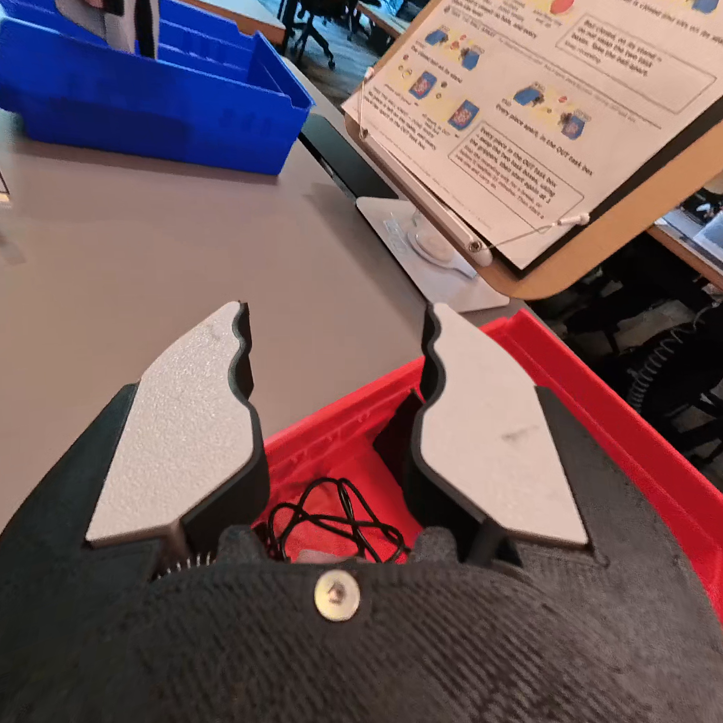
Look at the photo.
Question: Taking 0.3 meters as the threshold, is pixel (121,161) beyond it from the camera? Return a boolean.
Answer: true

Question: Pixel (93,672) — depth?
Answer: approximately 0.045 meters

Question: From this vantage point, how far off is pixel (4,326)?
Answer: approximately 0.229 meters

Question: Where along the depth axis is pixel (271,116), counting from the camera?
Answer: approximately 0.402 meters

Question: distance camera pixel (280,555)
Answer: approximately 0.226 meters

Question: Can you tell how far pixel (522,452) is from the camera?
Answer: approximately 0.078 meters

